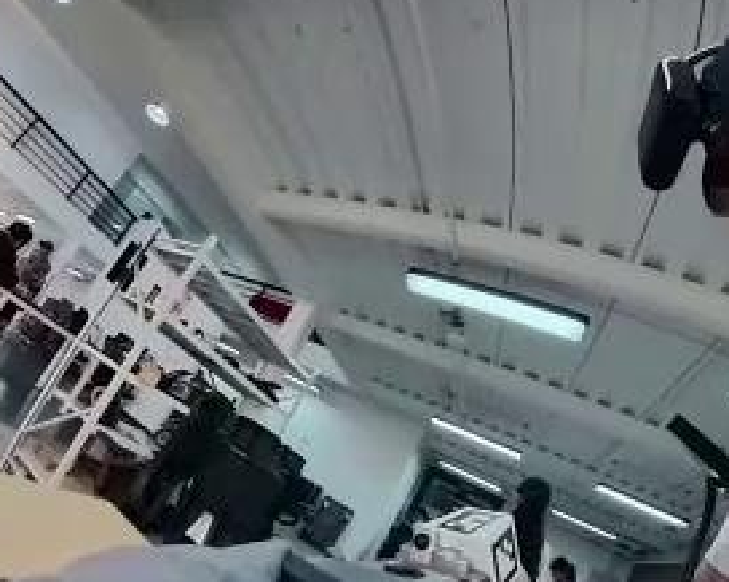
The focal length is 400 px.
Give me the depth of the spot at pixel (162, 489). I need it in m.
Relative to the camera, the spot at pixel (162, 489) sits at a depth of 1.716 metres.
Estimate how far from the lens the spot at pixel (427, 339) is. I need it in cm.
Seen from the camera, the spot at pixel (427, 339) lies at a depth of 428.6 centimetres.
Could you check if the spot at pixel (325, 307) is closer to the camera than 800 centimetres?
Yep.
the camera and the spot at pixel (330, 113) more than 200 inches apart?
Nope.
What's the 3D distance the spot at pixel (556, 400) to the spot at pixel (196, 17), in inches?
From the spot at pixel (556, 400) to the spot at pixel (196, 17) it is 161.7 inches.
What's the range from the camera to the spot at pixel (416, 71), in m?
Relative to the camera, the spot at pixel (416, 71) sits at a depth of 1.917 metres.
